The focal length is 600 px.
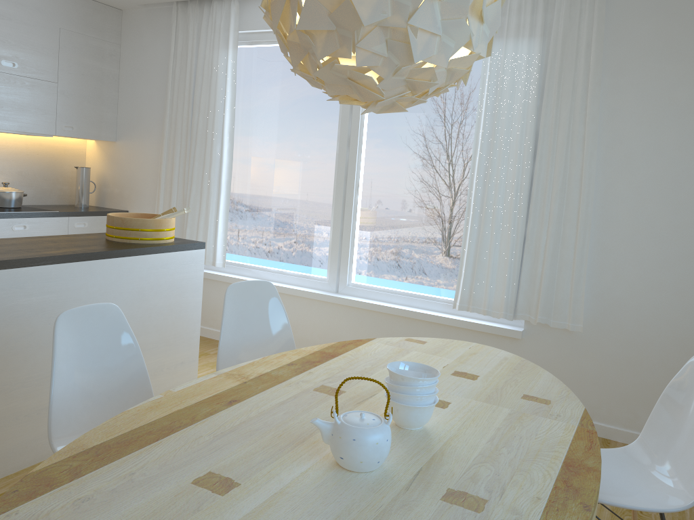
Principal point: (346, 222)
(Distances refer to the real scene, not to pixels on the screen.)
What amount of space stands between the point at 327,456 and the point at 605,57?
9.62 ft

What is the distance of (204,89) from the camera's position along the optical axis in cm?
475

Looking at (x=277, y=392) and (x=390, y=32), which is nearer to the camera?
(x=390, y=32)

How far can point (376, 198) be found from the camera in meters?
4.26

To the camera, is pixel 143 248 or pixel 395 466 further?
pixel 143 248

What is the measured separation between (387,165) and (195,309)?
1.63 m

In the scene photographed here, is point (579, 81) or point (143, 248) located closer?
point (143, 248)

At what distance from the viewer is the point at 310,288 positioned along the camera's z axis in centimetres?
451

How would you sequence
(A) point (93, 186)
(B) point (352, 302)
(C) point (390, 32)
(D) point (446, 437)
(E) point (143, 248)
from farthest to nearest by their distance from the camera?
(A) point (93, 186), (B) point (352, 302), (E) point (143, 248), (D) point (446, 437), (C) point (390, 32)

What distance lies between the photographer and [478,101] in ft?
12.4

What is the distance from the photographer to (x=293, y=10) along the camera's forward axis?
142cm

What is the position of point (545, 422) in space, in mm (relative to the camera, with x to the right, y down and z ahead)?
(588, 594, 1780)

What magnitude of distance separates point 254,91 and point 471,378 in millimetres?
3268

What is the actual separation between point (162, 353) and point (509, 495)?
2.45 meters

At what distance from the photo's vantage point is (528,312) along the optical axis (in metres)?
3.61

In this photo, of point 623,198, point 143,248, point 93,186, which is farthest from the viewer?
point 93,186

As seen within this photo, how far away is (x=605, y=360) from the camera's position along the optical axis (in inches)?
138

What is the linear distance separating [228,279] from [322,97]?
1.60 metres

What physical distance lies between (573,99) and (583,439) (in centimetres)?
233

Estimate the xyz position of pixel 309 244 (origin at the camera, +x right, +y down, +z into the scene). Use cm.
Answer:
(-28, 17, 454)

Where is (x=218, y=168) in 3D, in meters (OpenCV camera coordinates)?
(-1.02, -0.42, 4.76)

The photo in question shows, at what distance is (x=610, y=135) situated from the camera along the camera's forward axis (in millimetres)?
3445

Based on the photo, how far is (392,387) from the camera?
164cm
